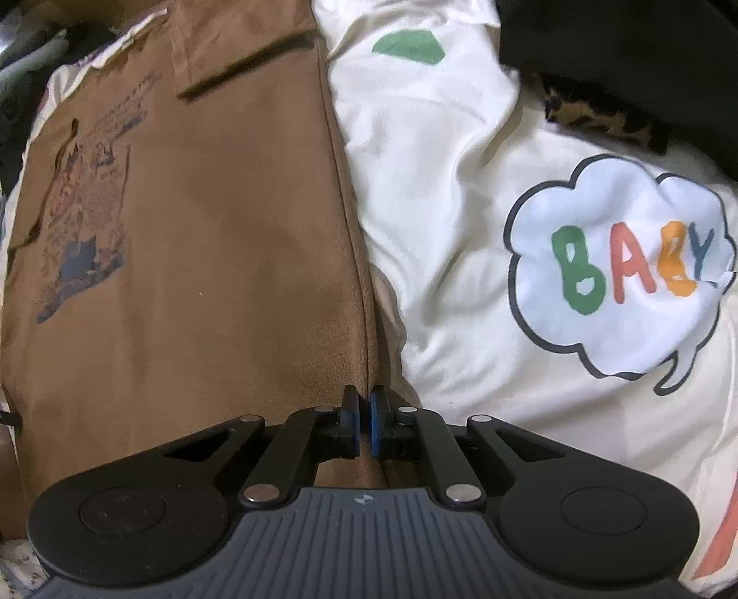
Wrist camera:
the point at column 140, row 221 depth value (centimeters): 22.4
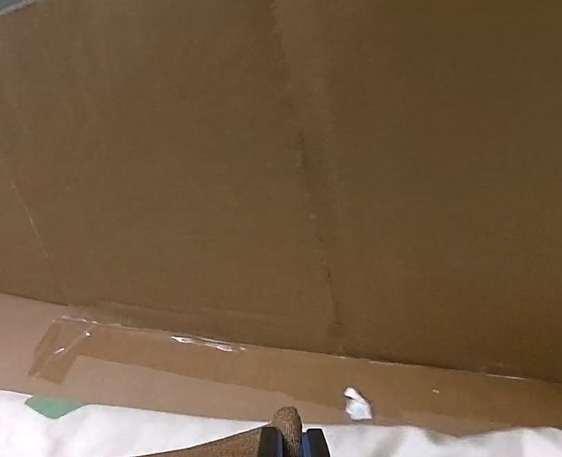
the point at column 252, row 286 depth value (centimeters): 28.5
